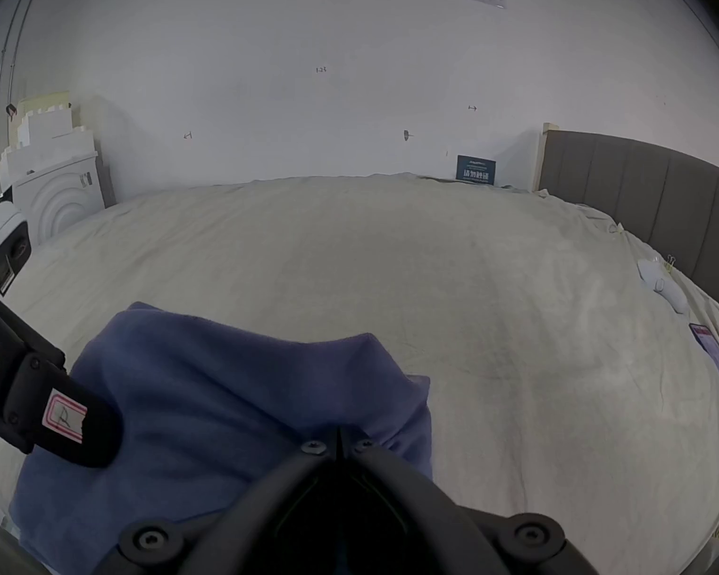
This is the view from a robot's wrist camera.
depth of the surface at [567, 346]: 187 millimetres
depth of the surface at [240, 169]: 1058 millimetres
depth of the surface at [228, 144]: 999 millimetres
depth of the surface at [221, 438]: 107 millimetres
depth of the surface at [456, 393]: 155 millimetres
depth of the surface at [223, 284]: 252 millimetres
